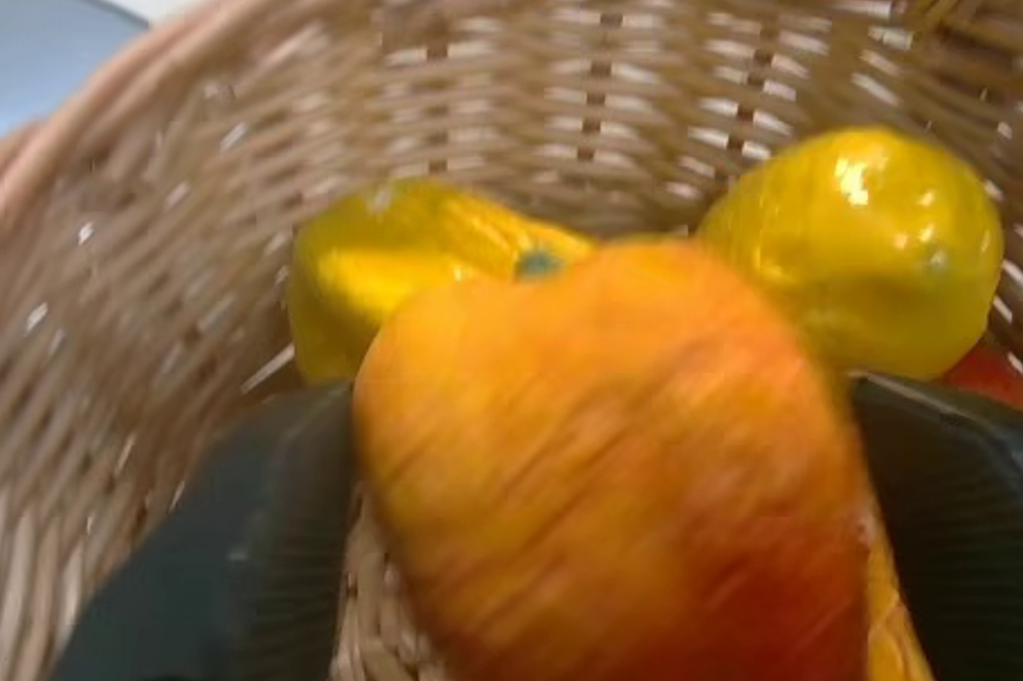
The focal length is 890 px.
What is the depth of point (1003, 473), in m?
0.071
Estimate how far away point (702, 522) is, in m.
0.077
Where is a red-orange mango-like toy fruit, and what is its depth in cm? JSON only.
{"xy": [621, 538], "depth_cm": 7.8}
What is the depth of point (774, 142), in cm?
19.1
